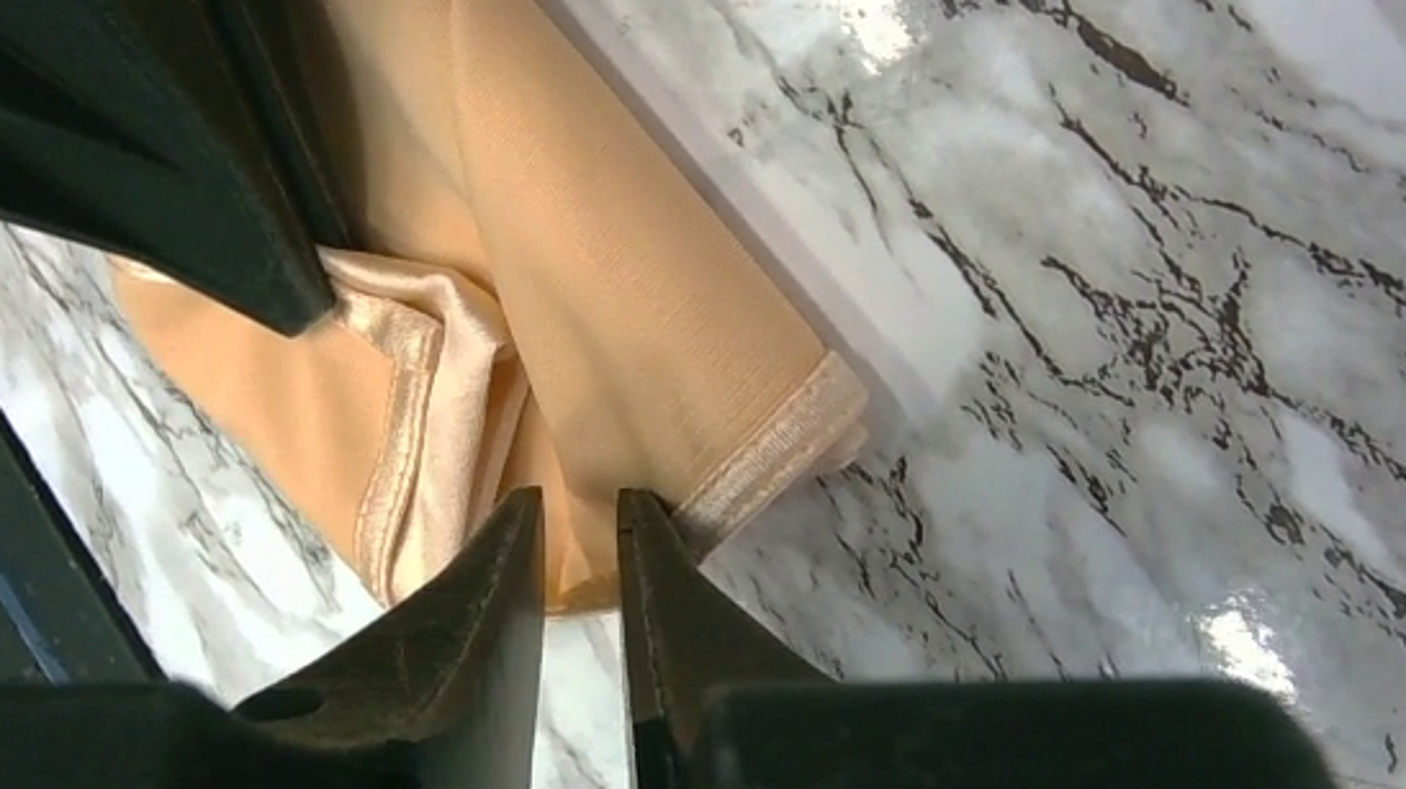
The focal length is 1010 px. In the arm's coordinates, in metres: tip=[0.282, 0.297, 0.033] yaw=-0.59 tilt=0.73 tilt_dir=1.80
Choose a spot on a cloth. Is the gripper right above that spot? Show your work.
Cloth: at (559, 325)
Where the gripper would land: (584, 510)
Error right in the image ~ -0.002 m
Error up in the image ~ 0.030 m
Image right, in the arm's axes = (cos(yaw), sin(yaw)) = (cos(-0.59), sin(-0.59)) = (0.831, -0.556)
Image up, in the arm's axes = (-sin(yaw), cos(yaw)) = (0.556, 0.831)
Move = error right * image right + error up * image up = -0.002 * (0.831, -0.556) + 0.030 * (0.556, 0.831) = (0.015, 0.026) m
New position = tip + move = (0.282, 0.297) + (0.015, 0.026) = (0.297, 0.323) m
Distance to move = sqrt(0.015**2 + 0.026**2) = 0.030 m
Lined up (within 0.02 m)? 0.030 >= 0.02, so no
